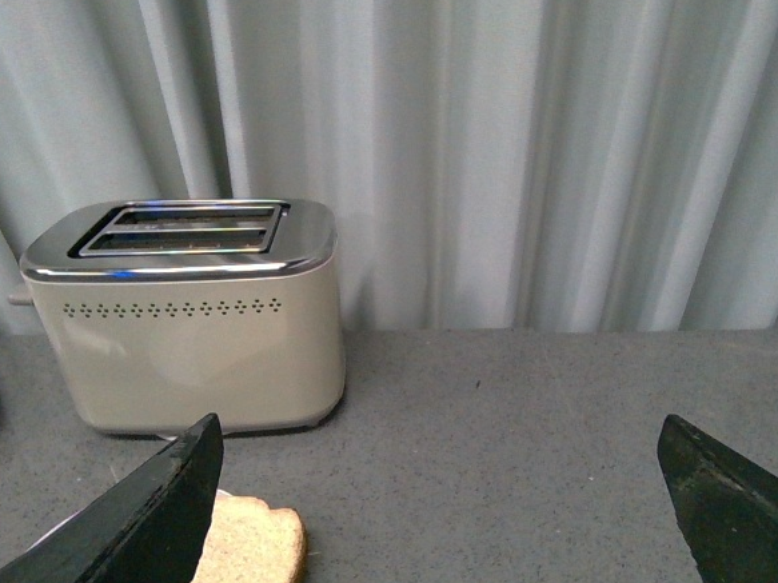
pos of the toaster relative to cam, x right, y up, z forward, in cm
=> (-15.7, -0.1, 41.5)
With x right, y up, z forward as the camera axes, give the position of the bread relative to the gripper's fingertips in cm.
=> (-9.8, -15.2, 24.1)
